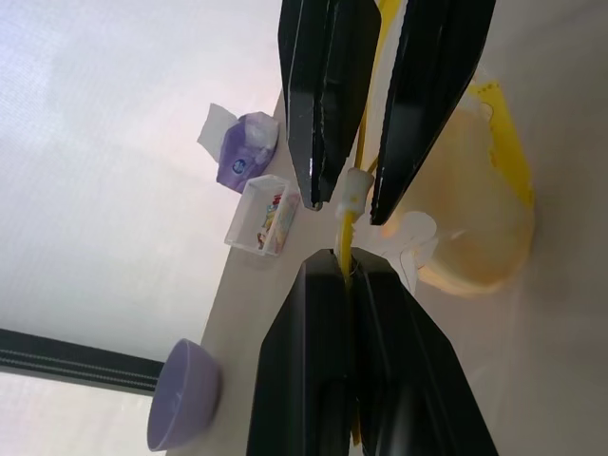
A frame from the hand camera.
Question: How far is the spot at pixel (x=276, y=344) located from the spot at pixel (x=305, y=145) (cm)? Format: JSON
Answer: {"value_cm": 4}

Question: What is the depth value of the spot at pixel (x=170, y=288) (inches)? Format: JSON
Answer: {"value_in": 34}

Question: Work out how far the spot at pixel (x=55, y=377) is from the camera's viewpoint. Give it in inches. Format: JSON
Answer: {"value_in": 29}

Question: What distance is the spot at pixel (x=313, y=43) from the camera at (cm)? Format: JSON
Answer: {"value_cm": 7}

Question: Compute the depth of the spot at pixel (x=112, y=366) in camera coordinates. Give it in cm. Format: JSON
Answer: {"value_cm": 80}

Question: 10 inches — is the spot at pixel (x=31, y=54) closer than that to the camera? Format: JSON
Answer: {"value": false}

